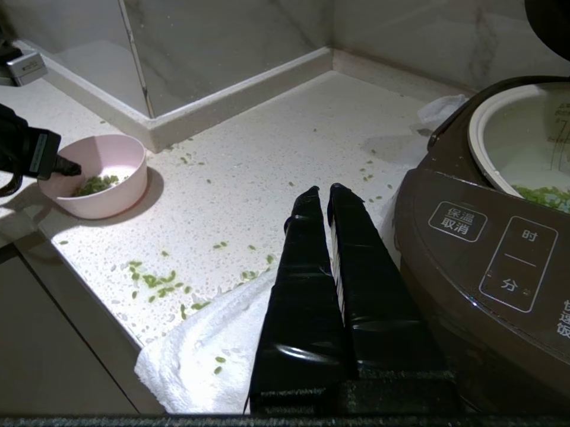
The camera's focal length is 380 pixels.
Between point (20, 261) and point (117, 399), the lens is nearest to point (20, 261).
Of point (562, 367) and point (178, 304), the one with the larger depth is point (178, 304).
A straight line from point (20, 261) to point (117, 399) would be 424 millimetres long.
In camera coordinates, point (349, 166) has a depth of 529 millimetres.
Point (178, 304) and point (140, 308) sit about 36 millimetres from each other.
